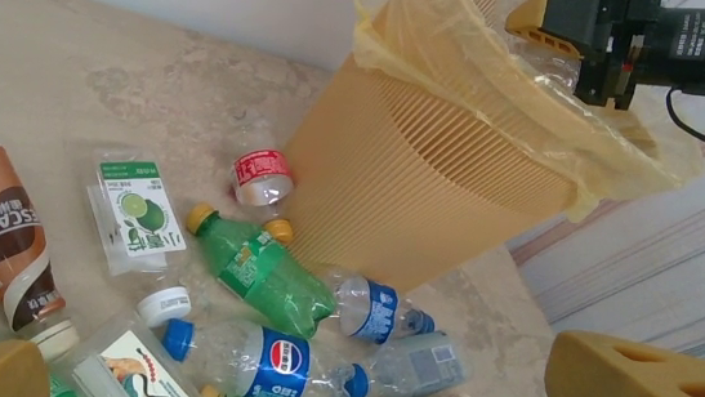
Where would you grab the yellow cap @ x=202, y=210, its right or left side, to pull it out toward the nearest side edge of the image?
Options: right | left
left
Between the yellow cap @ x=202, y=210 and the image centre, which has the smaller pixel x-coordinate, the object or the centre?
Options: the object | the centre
the object
